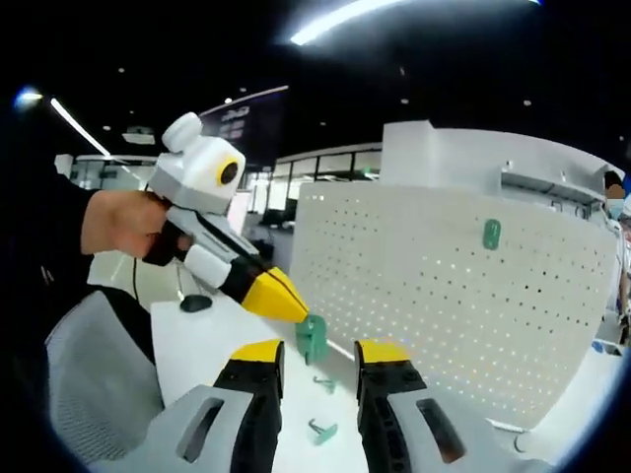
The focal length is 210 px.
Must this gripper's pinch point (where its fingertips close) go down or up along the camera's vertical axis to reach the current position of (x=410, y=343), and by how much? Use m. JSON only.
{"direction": "down", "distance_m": 0.122}

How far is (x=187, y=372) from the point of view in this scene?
0.877 ft

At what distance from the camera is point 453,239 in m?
0.27

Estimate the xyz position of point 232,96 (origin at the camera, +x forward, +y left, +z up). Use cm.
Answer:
(222.2, 122.8, 209.5)

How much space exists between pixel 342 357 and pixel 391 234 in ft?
0.94

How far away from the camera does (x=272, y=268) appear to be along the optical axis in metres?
0.17

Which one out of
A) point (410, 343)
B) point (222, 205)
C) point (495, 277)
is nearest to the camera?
point (222, 205)

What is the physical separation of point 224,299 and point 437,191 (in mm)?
625

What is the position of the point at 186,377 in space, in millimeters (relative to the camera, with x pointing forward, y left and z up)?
(255, 232, -236)

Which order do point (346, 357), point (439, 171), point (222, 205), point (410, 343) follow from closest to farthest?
point (222, 205), point (410, 343), point (346, 357), point (439, 171)

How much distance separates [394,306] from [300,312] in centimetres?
25.1

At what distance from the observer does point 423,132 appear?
90.61 inches

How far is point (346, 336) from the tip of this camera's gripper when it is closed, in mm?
333

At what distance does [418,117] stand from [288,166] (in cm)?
367.6

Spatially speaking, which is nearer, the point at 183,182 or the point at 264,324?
the point at 183,182

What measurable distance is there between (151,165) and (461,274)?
666.8cm

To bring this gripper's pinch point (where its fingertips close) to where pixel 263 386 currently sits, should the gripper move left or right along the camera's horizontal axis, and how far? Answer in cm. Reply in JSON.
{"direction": "left", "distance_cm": 3.3}

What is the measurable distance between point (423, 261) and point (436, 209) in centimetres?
8.7

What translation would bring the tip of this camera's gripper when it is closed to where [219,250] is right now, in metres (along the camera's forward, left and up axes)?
(0.005, 0.080, 0.051)

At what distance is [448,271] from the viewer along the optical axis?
0.28 metres

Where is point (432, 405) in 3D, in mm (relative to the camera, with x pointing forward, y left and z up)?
(42, -35, -49)

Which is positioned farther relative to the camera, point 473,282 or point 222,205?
point 473,282

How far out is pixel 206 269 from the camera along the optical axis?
126 mm

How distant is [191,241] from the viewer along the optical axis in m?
0.13

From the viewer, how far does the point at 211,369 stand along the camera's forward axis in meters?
0.30

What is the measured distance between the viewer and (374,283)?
377mm

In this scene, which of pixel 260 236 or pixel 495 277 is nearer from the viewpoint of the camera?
pixel 495 277
